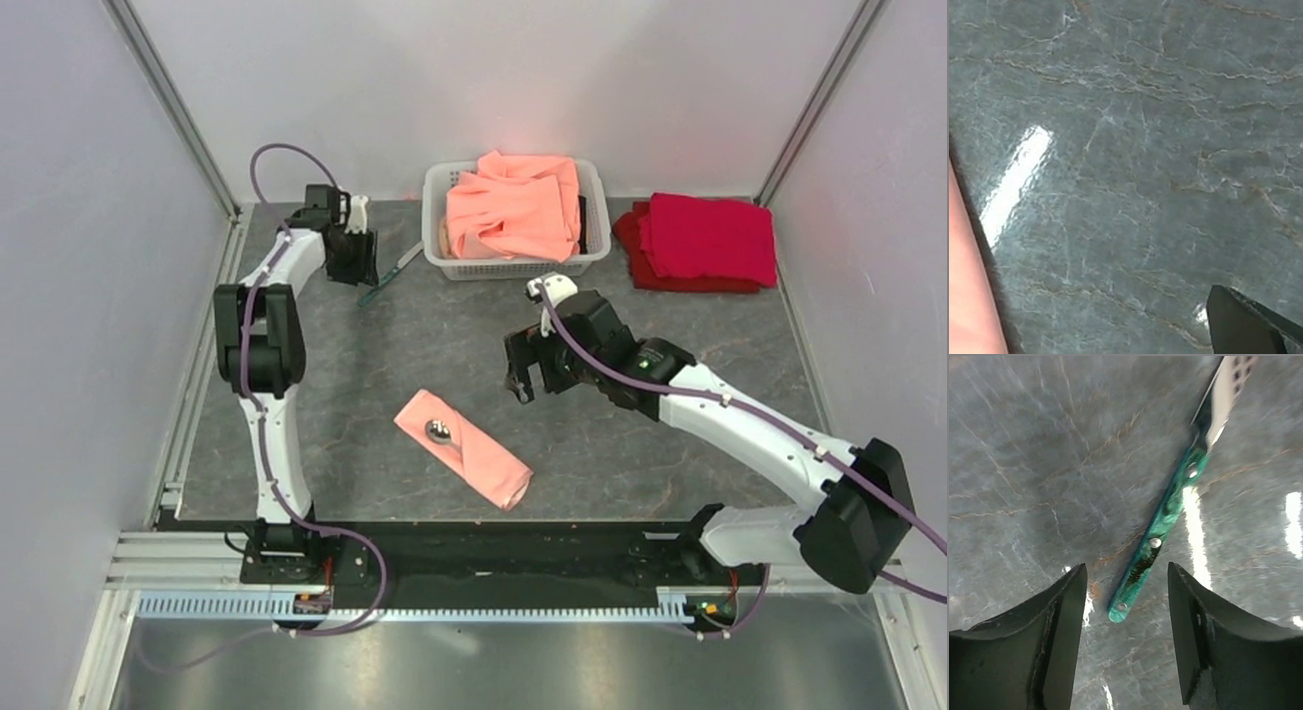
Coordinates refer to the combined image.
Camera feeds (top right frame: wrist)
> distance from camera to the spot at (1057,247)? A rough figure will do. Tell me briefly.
It's 0.30m away.
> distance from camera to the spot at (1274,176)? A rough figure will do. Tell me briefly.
It's 0.30m away.
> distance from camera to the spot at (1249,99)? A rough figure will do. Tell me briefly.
It's 0.30m away.
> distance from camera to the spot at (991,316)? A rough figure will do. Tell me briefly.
It's 0.29m away.
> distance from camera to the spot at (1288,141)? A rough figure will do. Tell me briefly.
It's 0.30m away.
